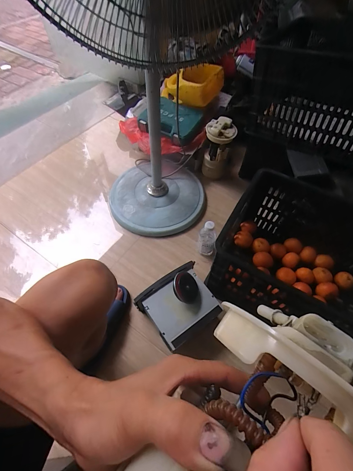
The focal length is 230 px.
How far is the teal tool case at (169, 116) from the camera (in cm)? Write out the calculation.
Edges: (140, 112), (199, 127)
Real size ≈ 26.0 cm
Apparent size = sqrt((199 - 140)^2 + (127 - 112)^2) = 61 px
Distance = focal length * real size / apparent size = 230 * 26.0 / 61 = 98.0 cm
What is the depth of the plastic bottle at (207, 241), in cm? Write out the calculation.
Edges: (209, 220), (204, 256)
Real size ≈ 12.4 cm
Apparent size = sqrt((209 - 204)^2 + (256 - 220)^2) = 36 px
Distance = focal length * real size / apparent size = 230 * 12.4 / 36 = 79.2 cm
